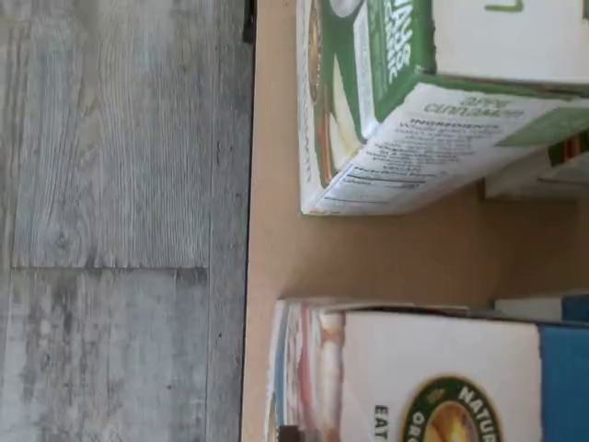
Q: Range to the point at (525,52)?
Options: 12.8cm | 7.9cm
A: 12.8cm
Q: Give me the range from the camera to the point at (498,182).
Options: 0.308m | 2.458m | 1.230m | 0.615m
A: 0.308m
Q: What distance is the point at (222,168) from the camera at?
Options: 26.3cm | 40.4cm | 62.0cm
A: 40.4cm
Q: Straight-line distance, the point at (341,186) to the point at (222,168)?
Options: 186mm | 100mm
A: 186mm
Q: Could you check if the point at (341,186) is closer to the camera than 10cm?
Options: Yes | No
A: No
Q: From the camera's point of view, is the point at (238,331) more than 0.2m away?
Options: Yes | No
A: Yes
